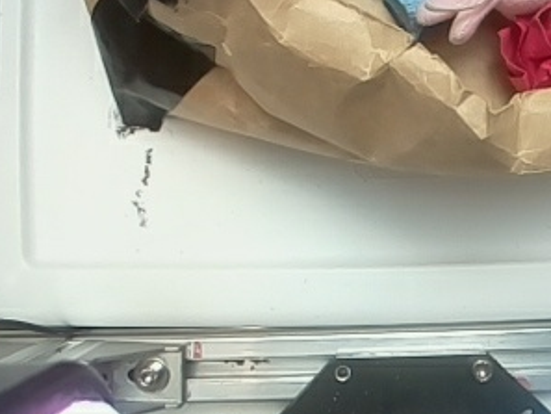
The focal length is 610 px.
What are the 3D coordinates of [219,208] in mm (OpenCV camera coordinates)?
(-26, 1, 282)

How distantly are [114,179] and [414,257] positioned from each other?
5.57 inches

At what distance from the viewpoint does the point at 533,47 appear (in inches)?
9.60

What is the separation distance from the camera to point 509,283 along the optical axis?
270 millimetres

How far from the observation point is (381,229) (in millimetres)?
276

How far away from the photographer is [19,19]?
0.290m

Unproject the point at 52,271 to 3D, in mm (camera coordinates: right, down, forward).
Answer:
(-102, 30, 287)

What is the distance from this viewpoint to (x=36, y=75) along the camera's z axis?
29.0cm

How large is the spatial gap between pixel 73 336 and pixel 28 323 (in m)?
0.022

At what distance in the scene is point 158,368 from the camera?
283 mm

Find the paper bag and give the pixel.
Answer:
[327,65]

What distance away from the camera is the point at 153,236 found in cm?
28.4

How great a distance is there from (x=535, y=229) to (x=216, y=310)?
15.0 centimetres

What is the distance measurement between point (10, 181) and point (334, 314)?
0.161 metres

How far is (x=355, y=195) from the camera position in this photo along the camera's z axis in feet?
0.908
